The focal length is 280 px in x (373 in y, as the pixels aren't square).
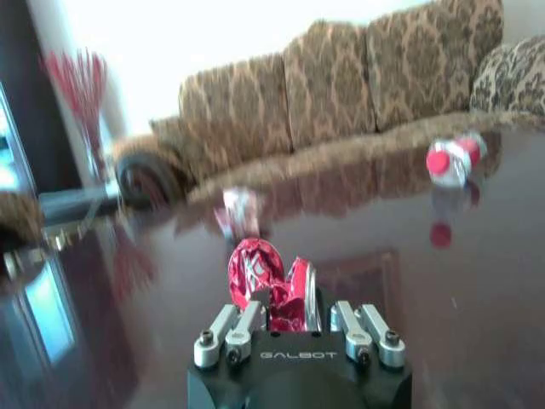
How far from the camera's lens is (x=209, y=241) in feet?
1.693

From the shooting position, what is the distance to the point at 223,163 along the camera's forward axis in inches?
61.68

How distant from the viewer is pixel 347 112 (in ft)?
5.555

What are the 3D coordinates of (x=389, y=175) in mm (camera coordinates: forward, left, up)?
(613, -255, 53)

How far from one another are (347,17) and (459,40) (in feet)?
2.311

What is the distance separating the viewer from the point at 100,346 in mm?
301

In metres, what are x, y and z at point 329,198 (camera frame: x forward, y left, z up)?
(0.568, -0.111, 0.013)

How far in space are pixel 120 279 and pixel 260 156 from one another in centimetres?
136.6

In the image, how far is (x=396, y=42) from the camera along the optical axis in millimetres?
1617

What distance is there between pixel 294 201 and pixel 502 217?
365 mm

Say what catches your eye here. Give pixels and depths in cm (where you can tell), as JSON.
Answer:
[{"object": "crumpled white paper", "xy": [239, 210], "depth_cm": 48.7}, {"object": "red wrapper", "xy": [268, 281]}, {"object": "red cap", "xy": [440, 162], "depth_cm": 44.7}]

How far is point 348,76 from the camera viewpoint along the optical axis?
1.693 metres

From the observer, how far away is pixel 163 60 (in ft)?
6.930

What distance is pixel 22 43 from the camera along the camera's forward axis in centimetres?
202.7

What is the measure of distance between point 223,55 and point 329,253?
1964 mm

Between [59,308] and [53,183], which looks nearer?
[59,308]

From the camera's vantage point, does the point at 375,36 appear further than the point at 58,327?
Yes

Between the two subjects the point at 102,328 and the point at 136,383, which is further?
the point at 102,328
